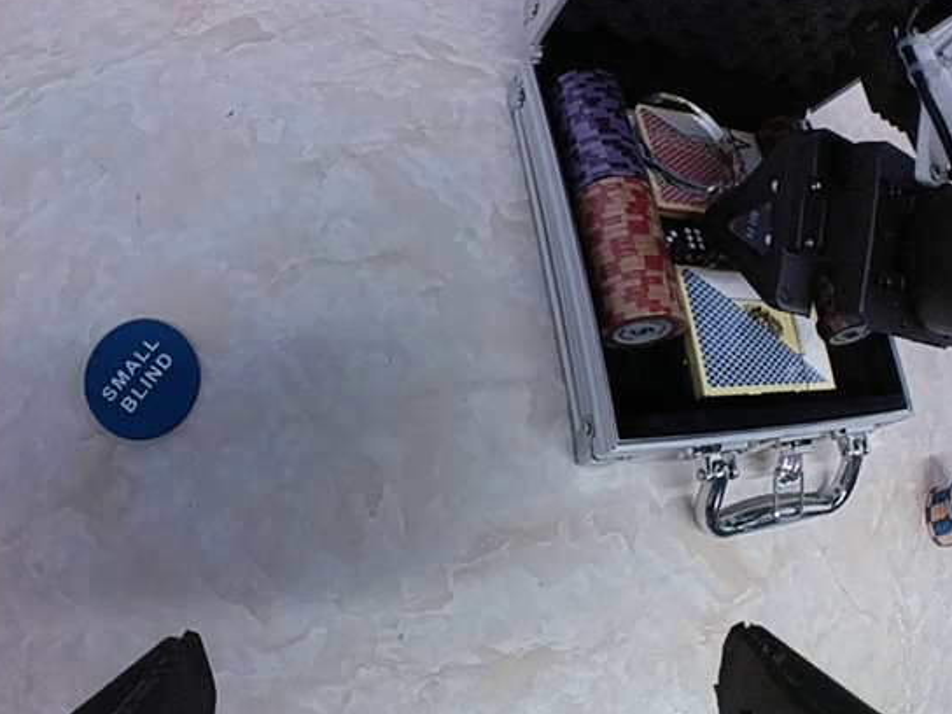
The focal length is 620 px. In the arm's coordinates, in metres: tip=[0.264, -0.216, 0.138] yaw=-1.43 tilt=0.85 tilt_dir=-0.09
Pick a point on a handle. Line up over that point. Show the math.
Handle: pixel (790, 503)
Where the gripper would land: (371, 631)
Gap right in the image ≈ 0.192 m
Gap up in the image ≈ 0.044 m
Image right, in the arm's axes = (cos(yaw), sin(yaw)) = (cos(-1.43), sin(-1.43)) = (0.140, -0.990)
Image up, in the arm's axes = (-sin(yaw), cos(yaw)) = (0.990, 0.140)
Move = gap right × image right + gap up × image up = 0.192 × (0.140, -0.990) + 0.044 × (0.990, 0.140) = (0.070, -0.184) m
New position = tip + move = (0.264, -0.216) + (0.070, -0.184) = (0.334, -0.400) m
Length of the move = √(0.070² + (-0.184)²) = 0.197 m
Lined up to begin with (within 0.02 m)? 0.197 ≥ 0.02, so no
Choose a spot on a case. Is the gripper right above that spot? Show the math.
Case: pixel (730, 30)
Where the gripper would land: (371, 631)
Gap right in the image ≈ 0.173 m
Gap up in the image ≈ 0.287 m
Image right, in the arm's axes = (cos(yaw), sin(yaw)) = (cos(-1.43), sin(-1.43)) = (0.140, -0.990)
Image up, in the arm's axes = (-sin(yaw), cos(yaw)) = (0.990, 0.140)
Move = gap right × image right + gap up × image up = 0.173 × (0.140, -0.990) + 0.287 × (0.990, 0.140) = (0.308, -0.131) m
New position = tip + move = (0.264, -0.216) + (0.308, -0.131) = (0.572, -0.347) m
Length of the move = √(0.308² + (-0.131)²) = 0.335 m
Lined up (within 0.02 m)? 0.335 ≥ 0.02, so no
